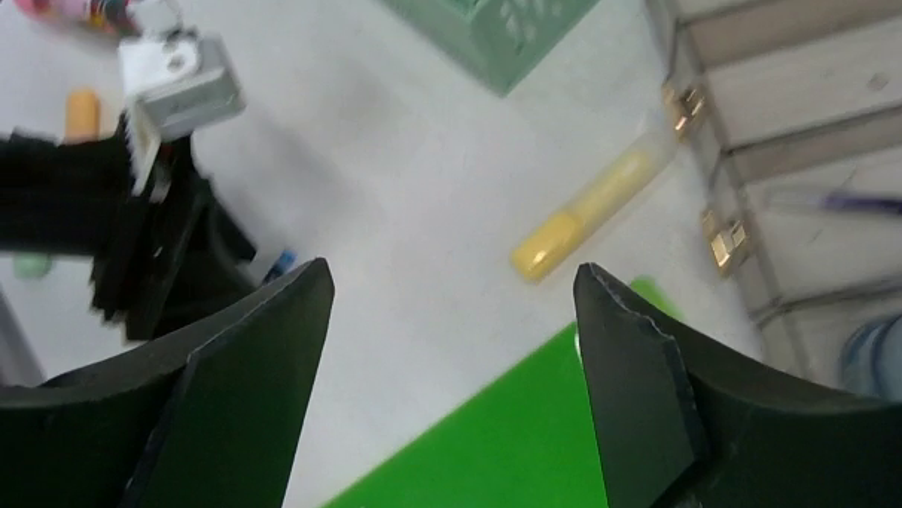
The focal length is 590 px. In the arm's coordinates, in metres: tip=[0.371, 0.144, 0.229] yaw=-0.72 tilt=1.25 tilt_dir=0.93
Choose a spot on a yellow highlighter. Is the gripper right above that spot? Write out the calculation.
Yellow highlighter: pixel (557, 239)
Spot straight below the gripper: (552, 361)
Gap right in the picture ≈ 0.007 m
Gap up in the picture ≈ 0.069 m
Picture right, in the arm's axes = (cos(yaw), sin(yaw)) = (cos(-0.72), sin(-0.72)) = (0.752, -0.659)
Picture up, in the arm's axes = (-sin(yaw), cos(yaw)) = (0.659, 0.752)
Move = gap right × picture right + gap up × picture up = 0.007 × (0.752, -0.659) + 0.069 × (0.659, 0.752) = (0.051, 0.047) m
New position = tip + move = (0.371, 0.144) + (0.051, 0.047) = (0.422, 0.191) m
Distance to move = √(0.051² + 0.047²) = 0.069 m
Lined up (within 0.02 m)? 0.069 ≥ 0.02, so no
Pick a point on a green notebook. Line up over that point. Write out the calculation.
Green notebook: pixel (500, 481)
Spot straight below the gripper: (552, 361)
Gap right in the picture ≈ -0.032 m
Gap up in the picture ≈ -0.065 m
Picture right, in the arm's axes = (cos(yaw), sin(yaw)) = (cos(-0.72), sin(-0.72)) = (0.752, -0.659)
Picture up, in the arm's axes = (-sin(yaw), cos(yaw)) = (0.659, 0.752)
Move = gap right × picture right + gap up × picture up = -0.032 × (0.752, -0.659) + (-0.065) × (0.659, 0.752) = (-0.067, -0.028) m
New position = tip + move = (0.371, 0.144) + (-0.067, -0.028) = (0.304, 0.116) m
Distance to move = √((-0.067)² + (-0.028)²) = 0.073 m
Already lined up (within 0.02 m)? 0.073 ≥ 0.02, so no
